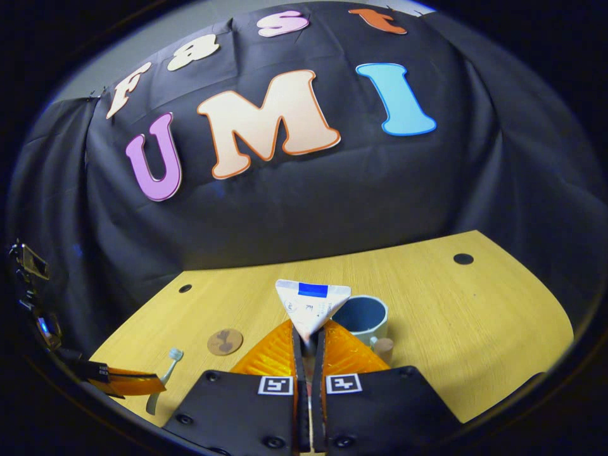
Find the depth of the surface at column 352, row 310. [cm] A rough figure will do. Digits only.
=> 26
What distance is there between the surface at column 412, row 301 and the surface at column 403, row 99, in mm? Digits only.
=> 603
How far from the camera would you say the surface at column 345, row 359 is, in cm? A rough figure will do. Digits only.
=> 8
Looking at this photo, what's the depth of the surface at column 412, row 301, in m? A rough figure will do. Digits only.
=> 0.32
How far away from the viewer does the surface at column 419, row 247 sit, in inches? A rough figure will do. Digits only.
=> 20
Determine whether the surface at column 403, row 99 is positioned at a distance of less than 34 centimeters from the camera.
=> no
